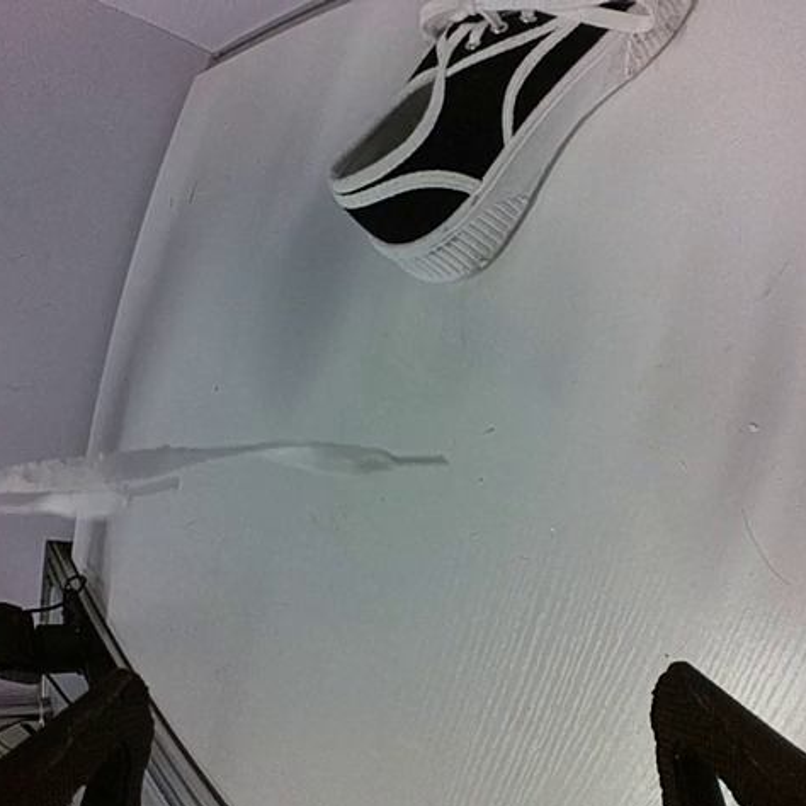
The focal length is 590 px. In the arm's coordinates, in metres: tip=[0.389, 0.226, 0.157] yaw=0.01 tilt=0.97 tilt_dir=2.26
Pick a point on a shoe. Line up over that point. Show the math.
Shoe: at (442, 177)
Spot straight below the gripper: (676, 605)
Offset right in the image ≈ -0.065 m
Offset up in the image ≈ 0.187 m
Image right, in the arm's axes = (cos(yaw), sin(yaw)) = (cos(0.01), sin(0.01)) = (1.000, 0.010)
Image up, in the arm's axes = (-sin(yaw), cos(yaw)) = (-0.010, 1.000)
Move = offset right × image right + offset up × image up = -0.065 × (1.000, 0.010) + 0.187 × (-0.010, 1.000) = (-0.067, 0.186) m
New position = tip + move = (0.389, 0.226) + (-0.067, 0.186) = (0.322, 0.412) m
Distance to move = √((-0.067)² + 0.186²) = 0.198 m
Lined up before the move (within 0.02 m)? 0.198 ≥ 0.02, so no
